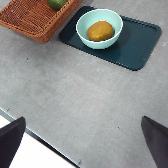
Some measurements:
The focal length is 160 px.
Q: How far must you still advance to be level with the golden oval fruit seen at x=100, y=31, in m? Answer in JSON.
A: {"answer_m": 0.333}
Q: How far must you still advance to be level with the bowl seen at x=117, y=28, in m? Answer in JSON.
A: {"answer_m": 0.344}
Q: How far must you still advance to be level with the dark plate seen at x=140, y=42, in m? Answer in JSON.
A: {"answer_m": 0.342}
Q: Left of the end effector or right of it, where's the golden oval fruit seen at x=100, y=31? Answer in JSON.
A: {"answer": "right"}
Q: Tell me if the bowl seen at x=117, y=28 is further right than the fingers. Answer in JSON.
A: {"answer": true}
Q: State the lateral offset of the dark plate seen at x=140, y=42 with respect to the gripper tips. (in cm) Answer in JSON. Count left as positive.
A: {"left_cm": -15.6}
